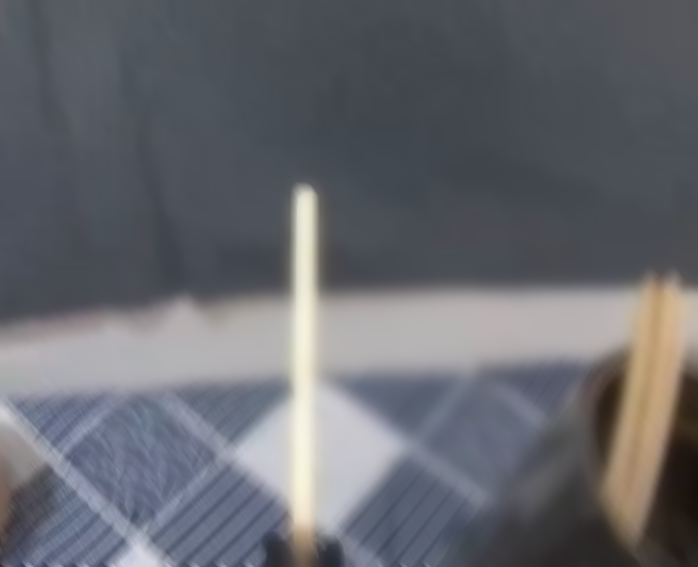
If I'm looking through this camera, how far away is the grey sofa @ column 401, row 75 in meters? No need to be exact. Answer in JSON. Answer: {"result_m": 0.32}
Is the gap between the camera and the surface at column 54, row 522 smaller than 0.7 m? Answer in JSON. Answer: {"result": true}
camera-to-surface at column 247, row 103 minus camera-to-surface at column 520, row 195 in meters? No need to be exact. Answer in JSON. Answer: {"result_m": -0.08}
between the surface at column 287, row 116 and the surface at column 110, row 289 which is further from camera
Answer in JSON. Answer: {"result": "surface at column 110, row 289"}
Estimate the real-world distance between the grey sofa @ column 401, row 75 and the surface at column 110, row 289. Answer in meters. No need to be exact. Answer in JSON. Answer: {"result_m": 0.23}
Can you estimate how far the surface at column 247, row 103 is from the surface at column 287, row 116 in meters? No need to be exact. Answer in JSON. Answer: {"result_m": 0.02}
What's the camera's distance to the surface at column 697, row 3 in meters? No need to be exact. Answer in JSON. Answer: {"result_m": 0.29}
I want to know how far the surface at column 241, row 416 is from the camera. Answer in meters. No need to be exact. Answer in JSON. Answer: {"result_m": 0.37}
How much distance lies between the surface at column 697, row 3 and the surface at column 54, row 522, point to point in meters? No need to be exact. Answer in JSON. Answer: {"result_m": 0.47}
